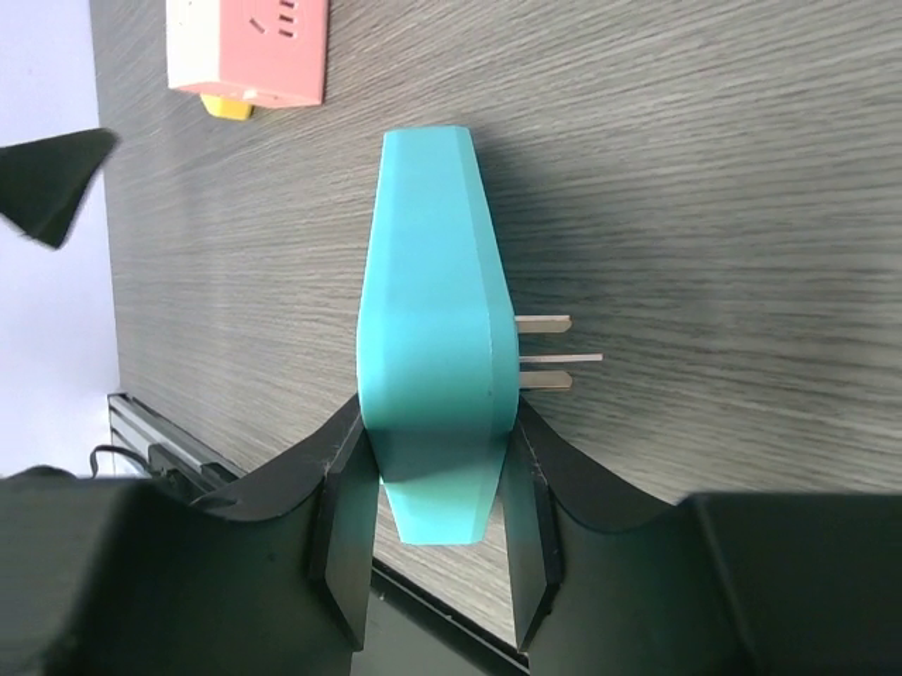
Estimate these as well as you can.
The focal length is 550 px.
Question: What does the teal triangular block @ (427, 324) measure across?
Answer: 3.1 cm.

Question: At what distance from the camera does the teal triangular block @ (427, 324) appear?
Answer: 10.7 cm.

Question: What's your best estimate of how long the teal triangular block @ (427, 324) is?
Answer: 13.1 cm.

